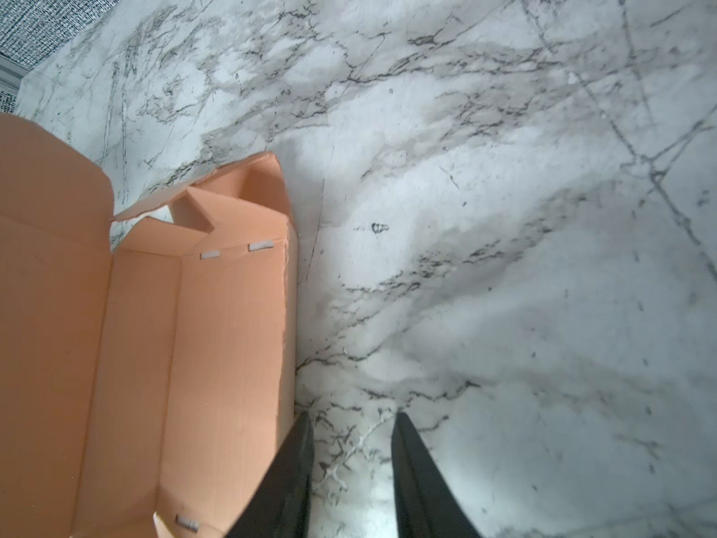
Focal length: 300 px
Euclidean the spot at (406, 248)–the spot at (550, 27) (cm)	10.2
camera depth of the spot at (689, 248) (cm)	9.4
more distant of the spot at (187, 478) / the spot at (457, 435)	spot at (187, 478)
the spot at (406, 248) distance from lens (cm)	13.6
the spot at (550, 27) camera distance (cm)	12.2
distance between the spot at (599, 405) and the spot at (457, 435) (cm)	4.7
